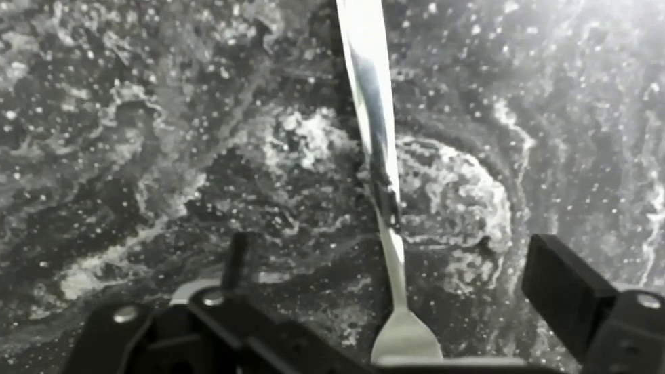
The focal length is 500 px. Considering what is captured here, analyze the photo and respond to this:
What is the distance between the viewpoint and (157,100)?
0.511 feet

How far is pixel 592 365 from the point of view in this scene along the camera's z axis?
0.088m

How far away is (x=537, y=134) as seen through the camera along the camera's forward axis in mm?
169

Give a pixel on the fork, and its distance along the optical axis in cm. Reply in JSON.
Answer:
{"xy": [381, 139], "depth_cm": 15.9}

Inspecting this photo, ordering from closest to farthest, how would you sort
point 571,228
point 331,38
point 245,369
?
point 245,369, point 331,38, point 571,228

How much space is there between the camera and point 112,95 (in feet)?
0.506

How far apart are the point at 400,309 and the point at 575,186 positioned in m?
0.073

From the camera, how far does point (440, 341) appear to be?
188 mm

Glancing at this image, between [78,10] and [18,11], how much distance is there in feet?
0.059

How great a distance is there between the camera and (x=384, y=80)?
0.153 m

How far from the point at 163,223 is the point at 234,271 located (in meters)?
0.051

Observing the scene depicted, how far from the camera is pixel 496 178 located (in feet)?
0.563

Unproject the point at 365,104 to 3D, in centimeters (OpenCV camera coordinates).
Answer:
(1.0, -2.5, 15.4)

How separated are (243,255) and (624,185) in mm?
131

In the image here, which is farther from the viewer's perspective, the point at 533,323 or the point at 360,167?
the point at 533,323

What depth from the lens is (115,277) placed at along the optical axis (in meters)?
0.171

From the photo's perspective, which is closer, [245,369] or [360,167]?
[245,369]

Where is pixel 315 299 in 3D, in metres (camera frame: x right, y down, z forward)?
(-0.006, 0.041, 0.179)
